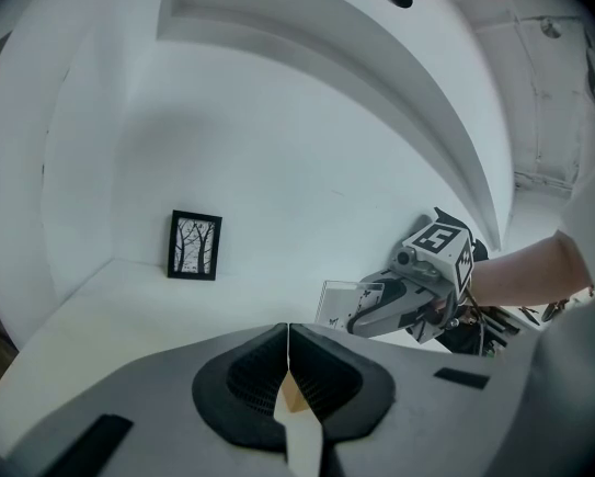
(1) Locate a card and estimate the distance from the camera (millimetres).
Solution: [338, 305], 155 millimeters
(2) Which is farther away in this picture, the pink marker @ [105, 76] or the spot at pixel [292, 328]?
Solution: Not in frame
